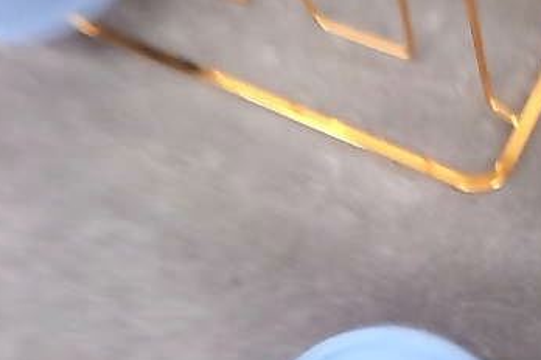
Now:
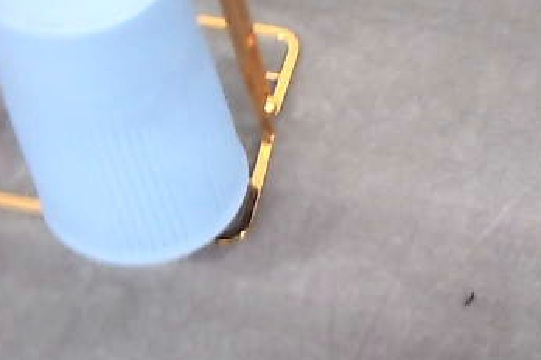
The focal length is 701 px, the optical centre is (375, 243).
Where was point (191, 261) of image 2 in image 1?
[437, 200]
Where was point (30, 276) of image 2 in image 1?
[260, 180]
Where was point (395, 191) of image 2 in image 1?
out of view
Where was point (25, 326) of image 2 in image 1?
[247, 235]
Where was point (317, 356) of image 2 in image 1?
out of view
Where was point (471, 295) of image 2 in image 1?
out of view
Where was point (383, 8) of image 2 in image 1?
out of view
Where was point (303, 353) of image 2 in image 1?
out of view
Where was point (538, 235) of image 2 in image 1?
out of view
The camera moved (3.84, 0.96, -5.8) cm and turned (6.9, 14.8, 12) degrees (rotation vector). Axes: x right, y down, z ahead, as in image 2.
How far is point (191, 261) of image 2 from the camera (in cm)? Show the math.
Match in image 1: (437, 200)
Lens distortion: small
Corrected for the turn = (437, 200) rotated by (-6.9, -14.8, -12) degrees = (254, 291)
Parallax in x = 254 - 191 = 63 px
Pixels from centre = 254 - 375 = -121 px
Depth = (focal length × move right - pixels from centre × move ahead) / parallax = (701 × 3.84 - (-121) × (-5.8)) / 63 = (2691.84 - 701.8) / 63 = 1990.04 / 63 = 31.6 cm
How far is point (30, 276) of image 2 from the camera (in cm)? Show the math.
Match in image 1: (260, 180)
Lens distortion: small
Corrected for the turn = (260, 180) rotated by (-6.9, -14.8, -12) degrees = (60, 310)
Parallax in y = 310 - 276 = 34 px
Pixels from centre = 310 - 243 = 67 px
Depth = (focal length × move down - pixels from centre × move ahead) / parallax = (701 × 0.96 - 67 × (-5.8)) / 34 = (672.96 - (-388.6)) / 34 = 1061.56 / 34 = 31.2 cm
